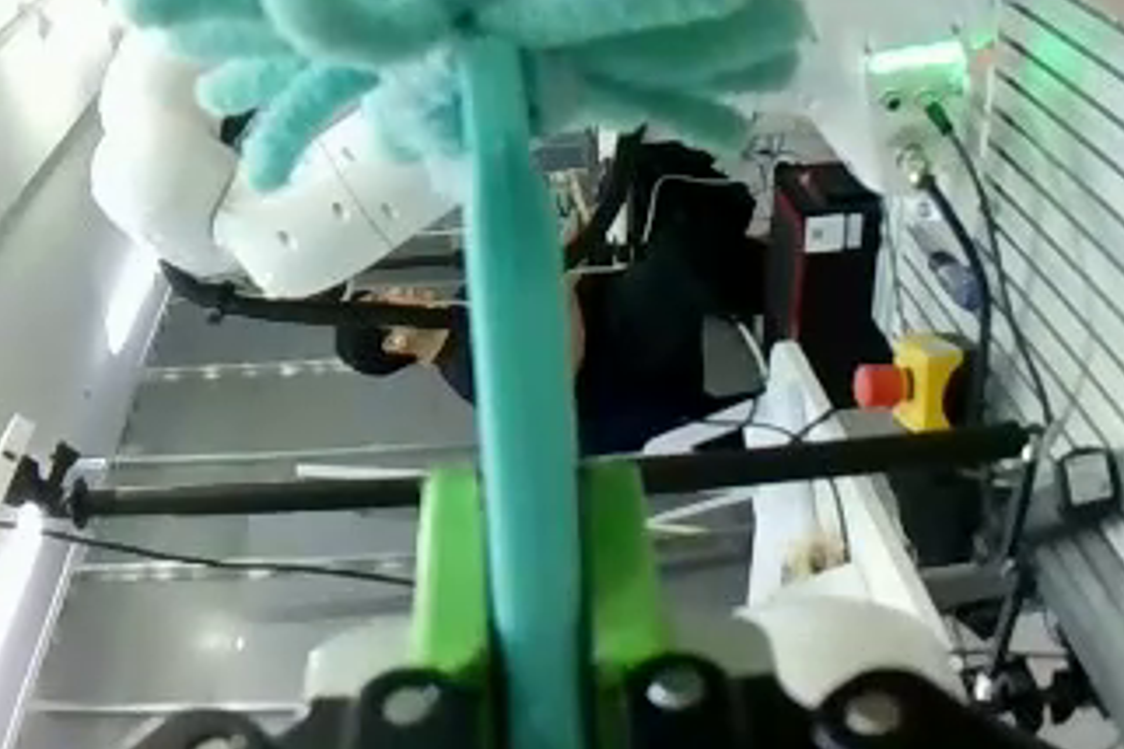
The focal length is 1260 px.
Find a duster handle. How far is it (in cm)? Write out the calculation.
Pixel: (516, 351)
Endpoints: (485, 513), (580, 507)
Size in the image = sqrt((580 - 485)^2 + (513 - 507)^2) = 95 px
True size ≈ 1.0 cm
Depth = focal length * true size / size in the image = 1260 * 1.0 / 95 = 13.3 cm
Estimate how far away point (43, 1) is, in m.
4.335
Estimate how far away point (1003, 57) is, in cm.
91.1
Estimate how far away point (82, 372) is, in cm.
436.9
